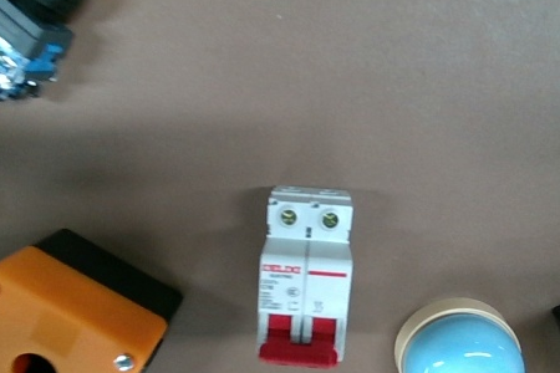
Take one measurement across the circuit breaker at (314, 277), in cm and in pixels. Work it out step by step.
Real size ~ 3.5 cm
Edges: (259, 273), (351, 280)
Size in the image = sqrt((351 - 259)**2 + (280 - 273)**2) = 92 px
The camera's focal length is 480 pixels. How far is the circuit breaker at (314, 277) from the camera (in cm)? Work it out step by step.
Depth = focal length * real size / size in the image = 480 * 3.5 / 92 = 18.3 cm
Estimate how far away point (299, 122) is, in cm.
23.4
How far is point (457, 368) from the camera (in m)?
0.222
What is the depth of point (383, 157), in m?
0.236
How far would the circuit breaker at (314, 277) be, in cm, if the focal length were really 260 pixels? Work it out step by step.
Depth = focal length * real size / size in the image = 260 * 3.5 / 92 = 9.9 cm
